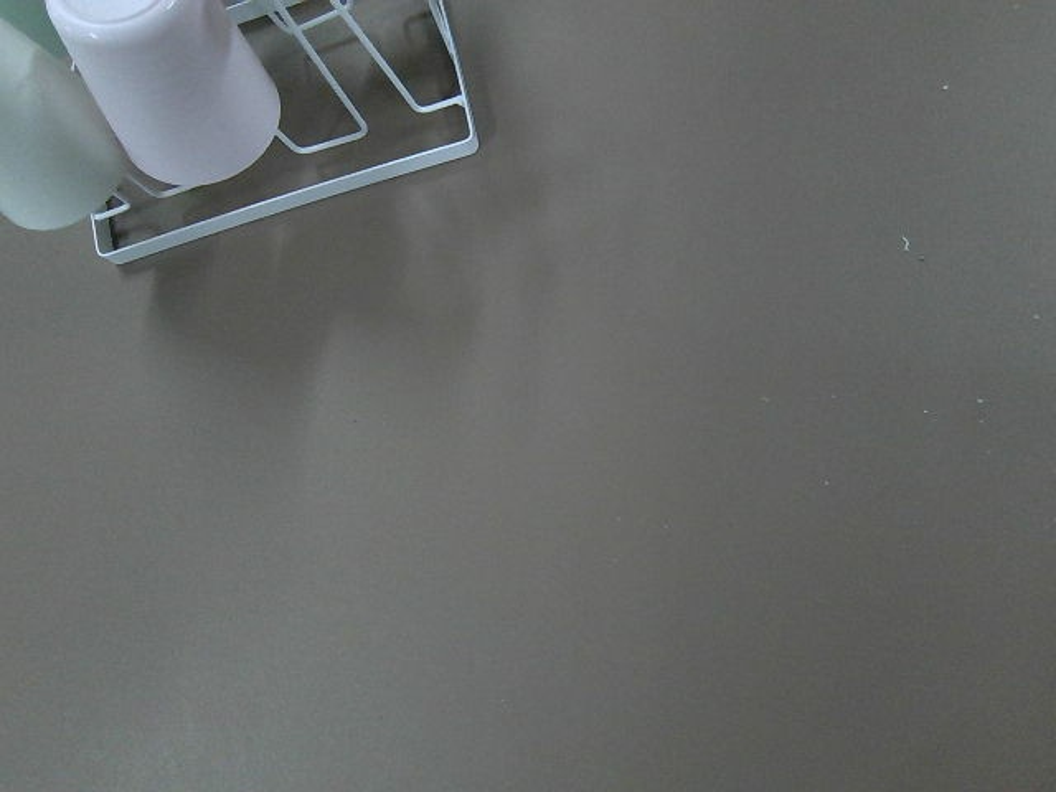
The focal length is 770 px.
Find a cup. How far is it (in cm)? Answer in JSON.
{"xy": [185, 91], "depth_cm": 31.2}
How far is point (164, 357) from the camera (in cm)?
43.7
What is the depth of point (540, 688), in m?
0.378
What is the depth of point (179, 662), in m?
0.408
